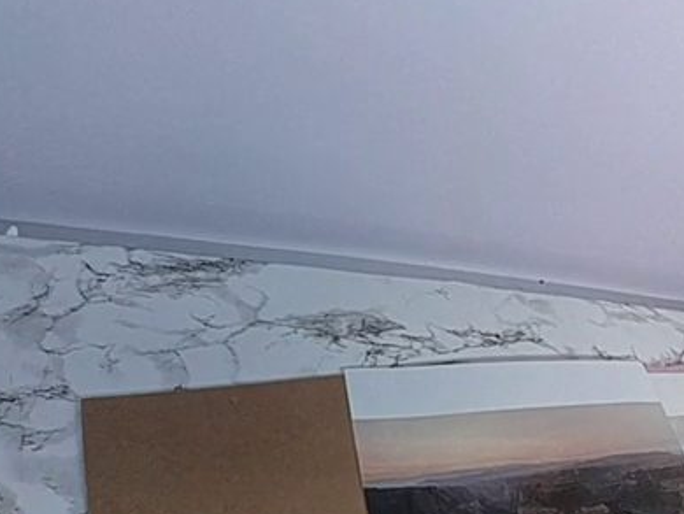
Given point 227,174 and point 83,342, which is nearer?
point 83,342

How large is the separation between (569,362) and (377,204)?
0.232 m

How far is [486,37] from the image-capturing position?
447 millimetres

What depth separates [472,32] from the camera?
0.444 metres

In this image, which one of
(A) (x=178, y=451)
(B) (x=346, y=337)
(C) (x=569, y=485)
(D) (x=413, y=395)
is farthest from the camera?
(B) (x=346, y=337)

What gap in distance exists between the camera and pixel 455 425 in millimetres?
442

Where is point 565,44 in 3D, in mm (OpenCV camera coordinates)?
(185, -181, 452)

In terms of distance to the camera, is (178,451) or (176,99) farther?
(176,99)

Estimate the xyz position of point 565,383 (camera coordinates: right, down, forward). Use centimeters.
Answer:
(19.8, 11.1, 49.0)

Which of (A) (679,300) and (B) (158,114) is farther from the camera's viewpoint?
(A) (679,300)

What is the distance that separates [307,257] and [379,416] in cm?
18.2

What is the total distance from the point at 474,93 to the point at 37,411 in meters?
0.425

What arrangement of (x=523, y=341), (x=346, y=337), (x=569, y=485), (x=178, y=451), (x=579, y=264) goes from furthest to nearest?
1. (x=579, y=264)
2. (x=523, y=341)
3. (x=346, y=337)
4. (x=569, y=485)
5. (x=178, y=451)

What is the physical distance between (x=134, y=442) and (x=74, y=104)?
11.02 inches

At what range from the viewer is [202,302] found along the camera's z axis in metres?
0.490

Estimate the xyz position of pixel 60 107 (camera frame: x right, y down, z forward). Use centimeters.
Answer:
(-23.9, -12.9, 45.6)

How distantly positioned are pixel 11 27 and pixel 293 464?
15.85 inches

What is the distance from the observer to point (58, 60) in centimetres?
42.8

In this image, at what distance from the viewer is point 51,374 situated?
40.1 cm

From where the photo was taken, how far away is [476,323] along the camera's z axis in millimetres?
542

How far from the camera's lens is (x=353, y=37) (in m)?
0.442

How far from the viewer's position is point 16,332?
1.380 feet

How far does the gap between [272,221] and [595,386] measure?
335 mm
